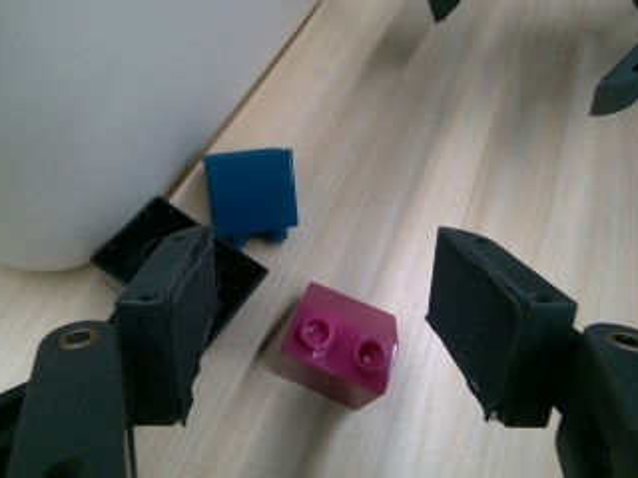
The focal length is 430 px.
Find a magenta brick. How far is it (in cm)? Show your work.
Location: (339, 345)
Opposite edges: (287, 326), (392, 369)
Span in the image = √((392 − 287)² + (369 − 326)²) = 113 px
Real span ≈ 3.2 cm
Depth = focal length × real span / span in the image = 430 × 3.2 / 113 = 12.2 cm
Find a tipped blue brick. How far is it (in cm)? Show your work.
Location: (254, 194)
Opposite edges: (247, 150), (257, 237)
Span in the image = √((257 − 247)² + (237 − 150)²) = 88 px
Real span ≈ 3.2 cm
Depth = focal length × real span / span in the image = 430 × 3.2 / 88 = 15.6 cm
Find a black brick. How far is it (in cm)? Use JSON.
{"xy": [138, 236], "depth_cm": 14.3}
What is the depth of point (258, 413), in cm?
14.1
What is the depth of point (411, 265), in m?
0.173
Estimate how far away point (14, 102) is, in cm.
8.7
